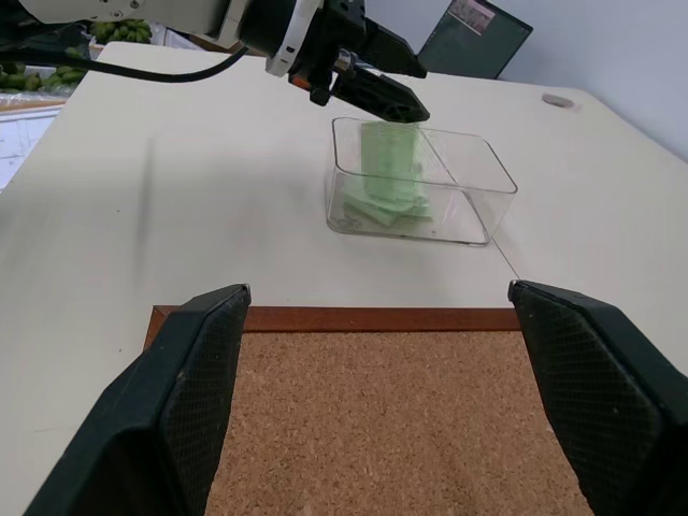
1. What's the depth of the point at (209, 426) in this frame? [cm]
Around 7.2 cm.
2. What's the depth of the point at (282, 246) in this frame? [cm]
Around 30.9 cm.
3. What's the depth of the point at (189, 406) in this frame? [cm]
Around 6.3 cm.
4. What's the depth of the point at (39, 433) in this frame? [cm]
Around 19.0 cm.
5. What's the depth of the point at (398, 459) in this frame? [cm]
Around 20.0 cm.
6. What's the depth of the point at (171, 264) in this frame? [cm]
Around 28.0 cm.
